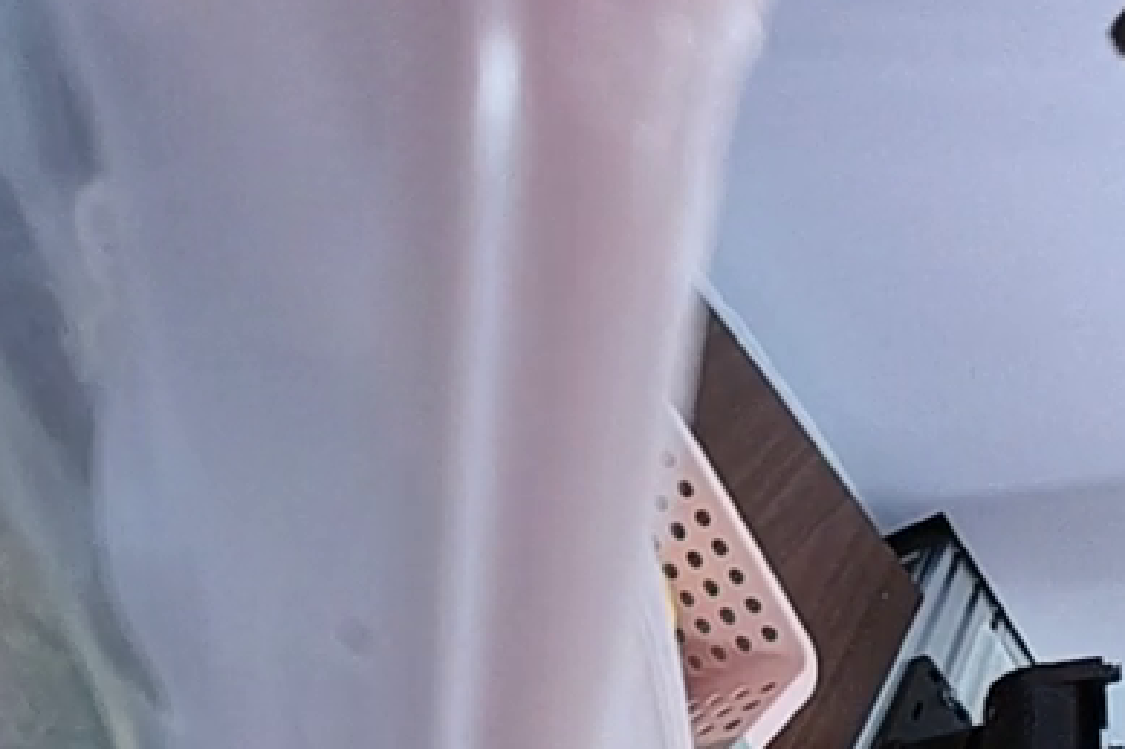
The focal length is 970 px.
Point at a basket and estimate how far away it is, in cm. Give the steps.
Location: (744, 649)
Endpoints: (708, 461), (764, 745)
Apparent span = sqrt((764 - 708)^2 + (745 - 461)^2) = 289 px
True span ≈ 12.2 cm
Distance = focal length * true span / apparent span = 970 * 12.2 / 289 = 40.9 cm
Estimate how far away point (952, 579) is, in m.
0.644
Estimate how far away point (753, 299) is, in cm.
65.3
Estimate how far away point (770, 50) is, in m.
0.562
